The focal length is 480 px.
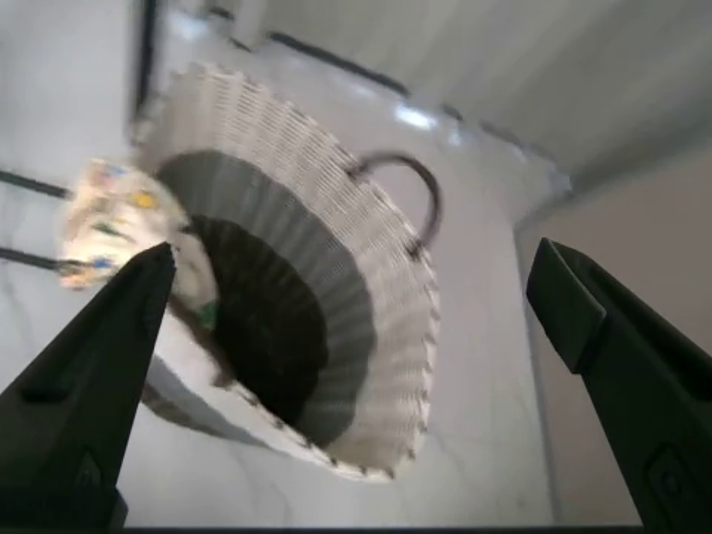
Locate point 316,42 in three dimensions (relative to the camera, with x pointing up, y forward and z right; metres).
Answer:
(0.590, 1.260, -0.105)

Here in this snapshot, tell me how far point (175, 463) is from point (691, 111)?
4.787 ft

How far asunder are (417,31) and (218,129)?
0.772m

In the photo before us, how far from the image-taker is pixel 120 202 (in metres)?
0.380

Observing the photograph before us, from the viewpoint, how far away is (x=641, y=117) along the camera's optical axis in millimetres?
1389

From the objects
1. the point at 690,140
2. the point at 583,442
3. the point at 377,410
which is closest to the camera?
the point at 377,410

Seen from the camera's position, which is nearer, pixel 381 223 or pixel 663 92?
pixel 381 223

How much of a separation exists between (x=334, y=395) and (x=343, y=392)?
2.1 cm

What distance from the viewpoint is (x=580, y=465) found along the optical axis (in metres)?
1.102

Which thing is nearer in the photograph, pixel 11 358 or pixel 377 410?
pixel 377 410

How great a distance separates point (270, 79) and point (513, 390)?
3.217 ft

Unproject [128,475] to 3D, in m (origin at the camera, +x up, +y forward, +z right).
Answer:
(-0.344, 0.762, -0.375)

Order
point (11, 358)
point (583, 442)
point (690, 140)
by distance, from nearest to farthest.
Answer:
point (11, 358), point (583, 442), point (690, 140)

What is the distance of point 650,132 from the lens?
1393 mm

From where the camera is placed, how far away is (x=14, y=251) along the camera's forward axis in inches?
31.25

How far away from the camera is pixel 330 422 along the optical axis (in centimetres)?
68.5

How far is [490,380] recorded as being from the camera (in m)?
1.180

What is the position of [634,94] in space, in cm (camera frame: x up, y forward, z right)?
(46.5, 135.1, 74.4)

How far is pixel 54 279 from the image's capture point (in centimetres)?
81.1

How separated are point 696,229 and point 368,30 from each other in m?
0.866

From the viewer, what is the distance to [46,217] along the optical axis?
2.760 feet

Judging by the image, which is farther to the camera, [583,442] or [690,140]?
[690,140]

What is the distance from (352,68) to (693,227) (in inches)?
34.99
